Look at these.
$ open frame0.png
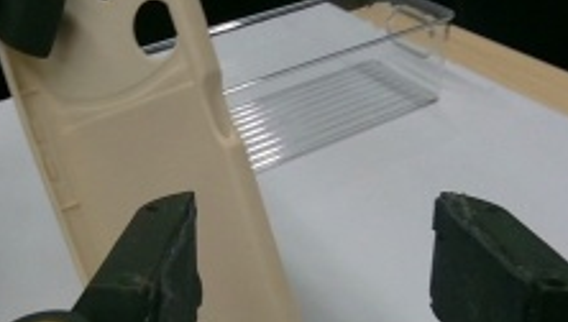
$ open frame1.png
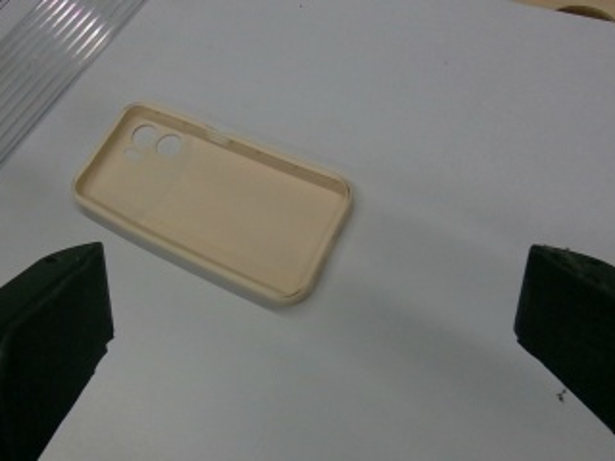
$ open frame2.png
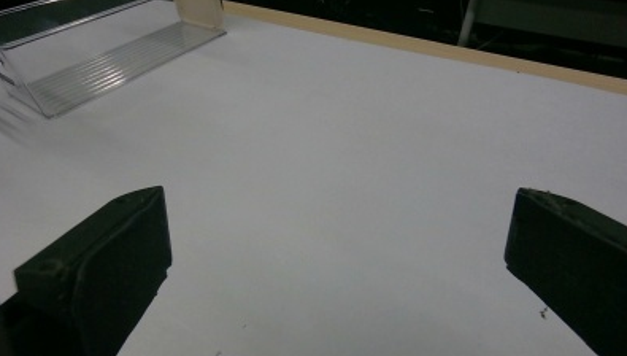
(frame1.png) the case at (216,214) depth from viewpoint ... 25 cm.
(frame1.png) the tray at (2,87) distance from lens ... 30 cm.
